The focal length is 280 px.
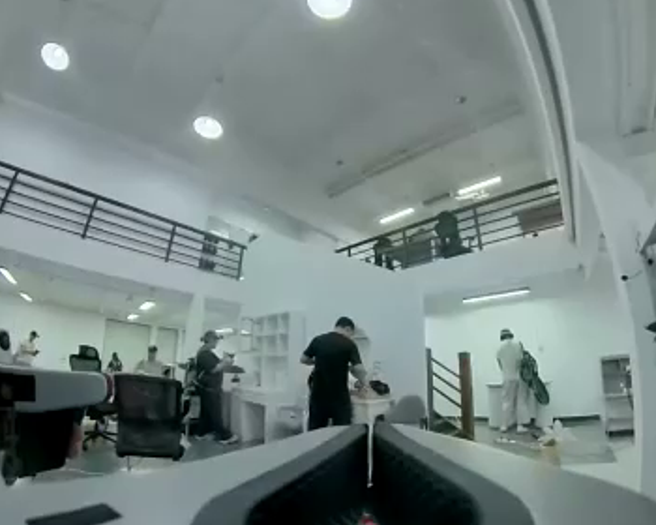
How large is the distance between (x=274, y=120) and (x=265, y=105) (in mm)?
404

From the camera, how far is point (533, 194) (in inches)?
162.48

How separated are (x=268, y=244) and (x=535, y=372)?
508.3 cm

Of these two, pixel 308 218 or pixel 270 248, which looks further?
pixel 308 218

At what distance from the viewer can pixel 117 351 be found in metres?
7.87

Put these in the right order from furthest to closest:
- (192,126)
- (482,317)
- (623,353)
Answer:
1. (192,126)
2. (482,317)
3. (623,353)

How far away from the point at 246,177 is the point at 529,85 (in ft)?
21.01

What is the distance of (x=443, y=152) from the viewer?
242.00 inches

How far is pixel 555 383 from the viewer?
3482 millimetres

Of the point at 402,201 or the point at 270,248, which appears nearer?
the point at 270,248

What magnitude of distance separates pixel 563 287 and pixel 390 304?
10.828 ft

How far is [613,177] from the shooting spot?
1071mm

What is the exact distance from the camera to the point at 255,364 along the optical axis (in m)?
4.36

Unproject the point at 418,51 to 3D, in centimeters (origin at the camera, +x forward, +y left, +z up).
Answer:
(405.9, -137.6, 356.0)

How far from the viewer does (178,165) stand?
6.12 m

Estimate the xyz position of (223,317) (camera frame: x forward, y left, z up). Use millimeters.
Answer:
(6079, 2286, -1168)

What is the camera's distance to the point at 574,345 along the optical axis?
11.293 feet

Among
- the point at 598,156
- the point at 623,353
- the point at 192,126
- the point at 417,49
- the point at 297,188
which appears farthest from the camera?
the point at 297,188

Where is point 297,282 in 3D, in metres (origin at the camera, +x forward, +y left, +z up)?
(4.464, 0.486, -0.302)

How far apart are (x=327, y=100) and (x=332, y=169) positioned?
1.98 meters

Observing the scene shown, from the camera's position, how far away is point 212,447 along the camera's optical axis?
320.0cm

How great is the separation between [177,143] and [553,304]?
831.6cm

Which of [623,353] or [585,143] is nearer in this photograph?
[585,143]
